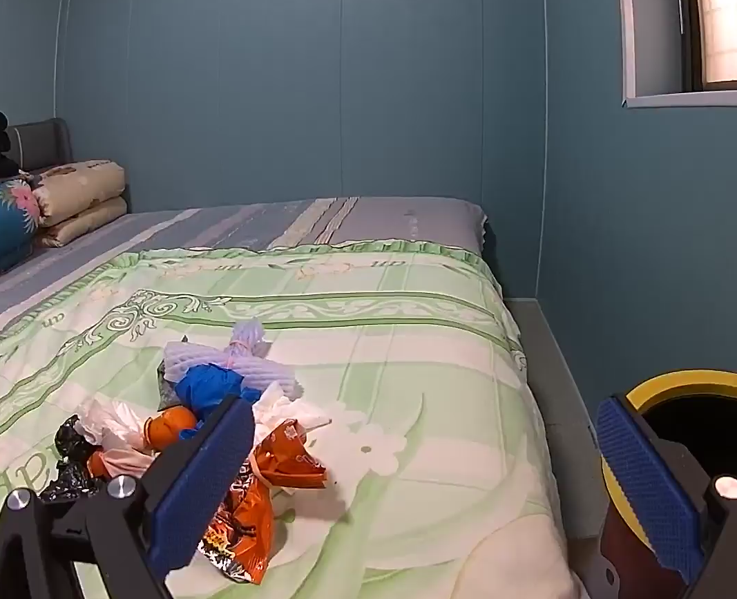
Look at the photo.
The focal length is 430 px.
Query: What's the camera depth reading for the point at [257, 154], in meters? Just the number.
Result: 1.80
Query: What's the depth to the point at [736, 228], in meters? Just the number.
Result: 0.43
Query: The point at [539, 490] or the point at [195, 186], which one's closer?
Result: point at [539, 490]
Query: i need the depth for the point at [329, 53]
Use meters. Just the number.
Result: 1.57
